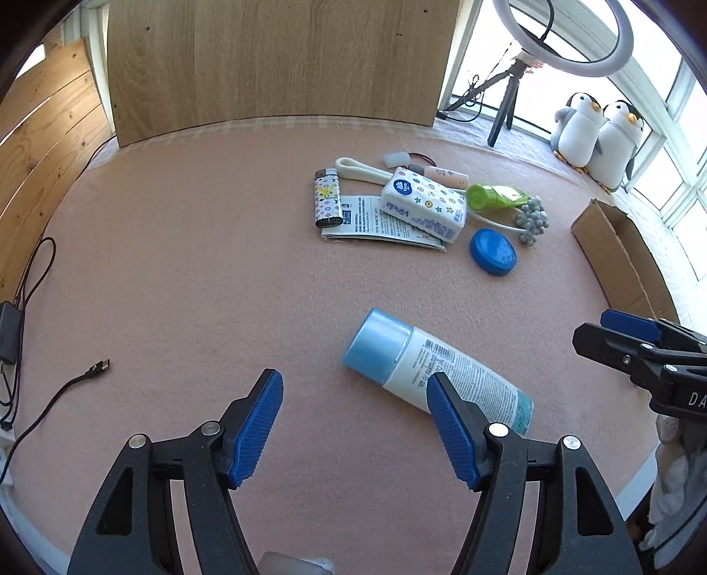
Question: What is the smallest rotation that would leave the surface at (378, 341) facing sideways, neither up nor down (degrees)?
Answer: 79 deg

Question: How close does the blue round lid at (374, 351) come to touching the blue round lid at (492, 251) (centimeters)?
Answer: 11 cm

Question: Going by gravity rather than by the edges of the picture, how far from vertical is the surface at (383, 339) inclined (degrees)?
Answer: 83 deg

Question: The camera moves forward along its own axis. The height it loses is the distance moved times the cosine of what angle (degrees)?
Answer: 32 deg

